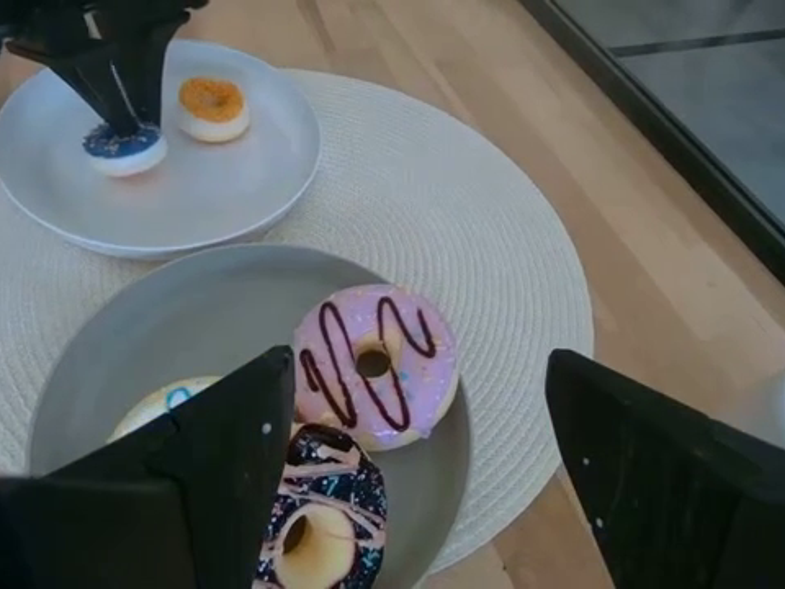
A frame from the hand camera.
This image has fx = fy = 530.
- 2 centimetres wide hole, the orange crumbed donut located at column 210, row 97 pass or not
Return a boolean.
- False
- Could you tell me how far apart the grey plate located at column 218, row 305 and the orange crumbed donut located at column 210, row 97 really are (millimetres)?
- Roughly 157 millimetres.
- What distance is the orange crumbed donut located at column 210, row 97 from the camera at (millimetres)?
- Around 353 millimetres.
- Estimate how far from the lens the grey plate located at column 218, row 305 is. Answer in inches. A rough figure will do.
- Roughly 11 inches.
